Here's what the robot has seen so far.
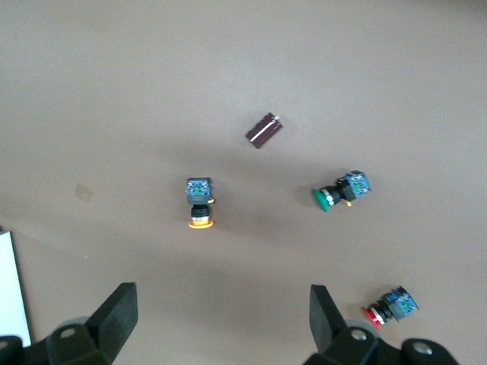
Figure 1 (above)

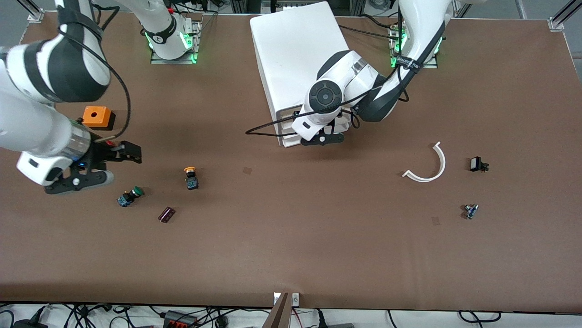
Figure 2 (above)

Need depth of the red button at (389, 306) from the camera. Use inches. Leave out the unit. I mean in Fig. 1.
18.9
